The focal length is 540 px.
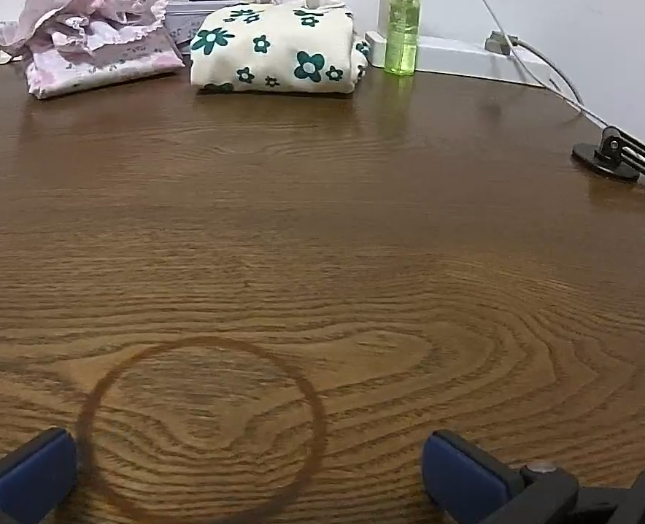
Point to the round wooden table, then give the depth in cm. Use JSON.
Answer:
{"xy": [253, 221], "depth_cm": 25.7}

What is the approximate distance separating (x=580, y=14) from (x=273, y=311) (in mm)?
629

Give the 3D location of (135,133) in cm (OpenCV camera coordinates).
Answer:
(-12.4, -8.9, 34.8)

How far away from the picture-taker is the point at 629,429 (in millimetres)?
165

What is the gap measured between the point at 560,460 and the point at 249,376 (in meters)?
0.105

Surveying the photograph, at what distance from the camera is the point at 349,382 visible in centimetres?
17.6

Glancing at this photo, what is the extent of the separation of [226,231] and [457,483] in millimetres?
167

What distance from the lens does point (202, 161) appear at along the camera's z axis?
313 mm

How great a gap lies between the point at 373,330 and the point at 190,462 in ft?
0.276

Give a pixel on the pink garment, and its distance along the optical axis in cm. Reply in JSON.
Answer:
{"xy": [100, 39], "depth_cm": 42.2}

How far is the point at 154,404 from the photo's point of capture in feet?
0.523

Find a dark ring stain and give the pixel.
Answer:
[202,433]

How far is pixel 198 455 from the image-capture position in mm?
145

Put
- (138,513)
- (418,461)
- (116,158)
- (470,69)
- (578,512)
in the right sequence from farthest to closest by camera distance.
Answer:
(470,69) > (116,158) > (418,461) > (138,513) > (578,512)

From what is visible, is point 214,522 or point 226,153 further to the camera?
point 226,153

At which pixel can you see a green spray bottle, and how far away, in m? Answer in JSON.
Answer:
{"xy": [400, 31], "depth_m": 0.507}

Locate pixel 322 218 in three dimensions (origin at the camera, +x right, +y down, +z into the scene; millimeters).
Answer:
(0, -21, 265)

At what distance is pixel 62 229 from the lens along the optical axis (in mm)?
242

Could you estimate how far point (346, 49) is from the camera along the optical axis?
405mm

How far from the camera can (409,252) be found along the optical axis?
0.245m

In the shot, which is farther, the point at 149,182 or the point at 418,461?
the point at 149,182
